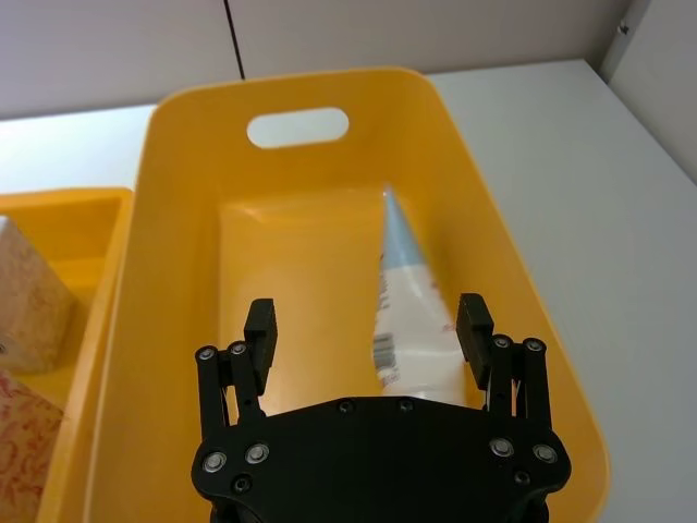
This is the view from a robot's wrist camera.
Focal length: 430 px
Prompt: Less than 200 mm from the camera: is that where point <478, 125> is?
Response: nope

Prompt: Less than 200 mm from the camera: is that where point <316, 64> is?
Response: nope

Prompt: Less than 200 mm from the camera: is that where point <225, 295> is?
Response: nope

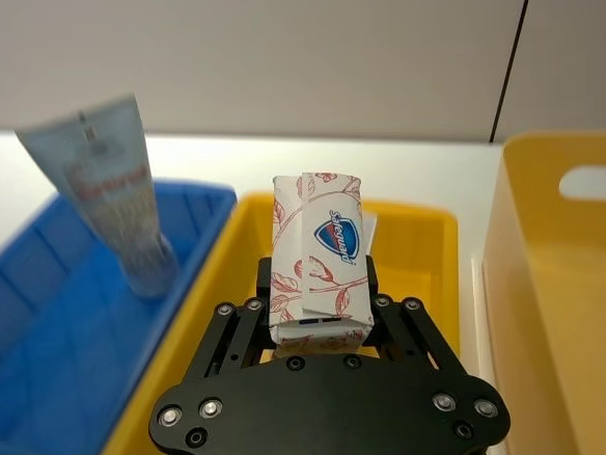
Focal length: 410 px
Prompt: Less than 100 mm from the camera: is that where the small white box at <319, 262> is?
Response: nope

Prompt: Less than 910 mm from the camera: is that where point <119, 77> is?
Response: yep

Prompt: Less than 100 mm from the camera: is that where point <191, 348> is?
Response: nope

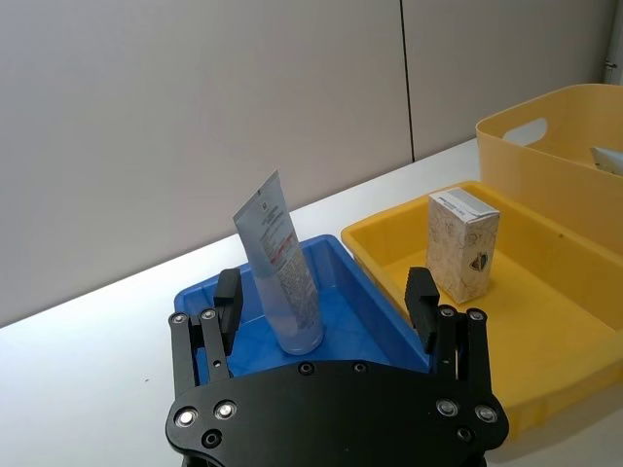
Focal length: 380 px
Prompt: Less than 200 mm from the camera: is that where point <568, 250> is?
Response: nope

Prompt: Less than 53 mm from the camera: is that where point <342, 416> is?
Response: nope

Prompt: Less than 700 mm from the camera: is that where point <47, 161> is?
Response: yep

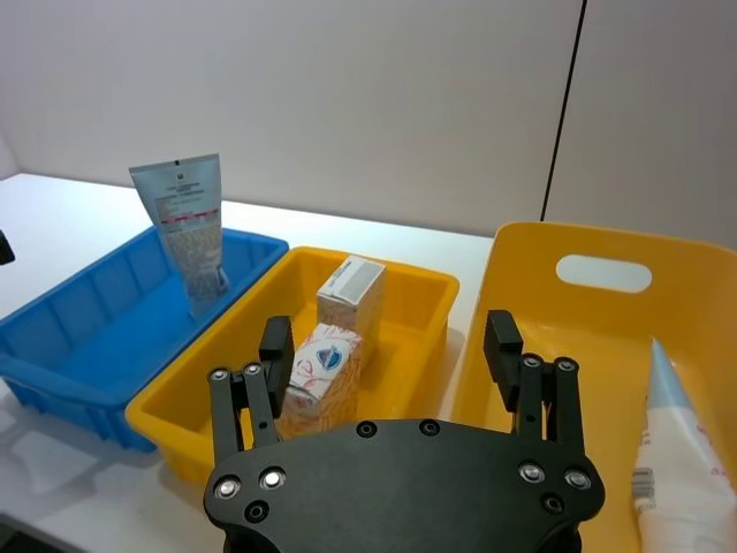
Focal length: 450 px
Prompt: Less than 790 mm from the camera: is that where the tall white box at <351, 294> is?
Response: yep

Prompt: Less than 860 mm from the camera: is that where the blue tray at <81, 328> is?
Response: yep

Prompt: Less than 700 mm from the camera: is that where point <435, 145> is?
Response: yep

